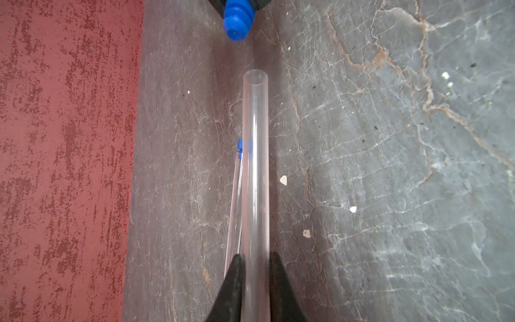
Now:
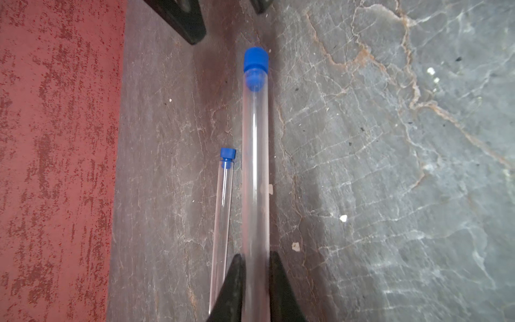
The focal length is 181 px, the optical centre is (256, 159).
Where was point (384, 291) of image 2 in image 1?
[387, 276]
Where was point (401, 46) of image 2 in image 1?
[419, 50]
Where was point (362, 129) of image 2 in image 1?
[375, 127]
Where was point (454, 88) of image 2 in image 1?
[466, 92]
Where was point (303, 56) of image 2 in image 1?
[322, 55]
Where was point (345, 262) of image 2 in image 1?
[353, 248]
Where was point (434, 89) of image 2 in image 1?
[448, 93]
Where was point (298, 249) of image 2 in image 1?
[308, 235]
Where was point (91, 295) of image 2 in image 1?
[110, 270]
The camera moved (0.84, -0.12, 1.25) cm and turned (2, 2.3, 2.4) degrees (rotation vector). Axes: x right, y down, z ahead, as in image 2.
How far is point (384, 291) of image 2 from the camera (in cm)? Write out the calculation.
Same point in image 1: (387, 276)
Lens distortion: small, but non-square pixels can throw off triangulation
Depth ≈ 10.7 cm
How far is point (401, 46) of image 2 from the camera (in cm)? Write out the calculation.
Same point in image 1: (419, 50)
Lens distortion: small, but non-square pixels can throw off triangulation
Depth ≈ 11.3 cm
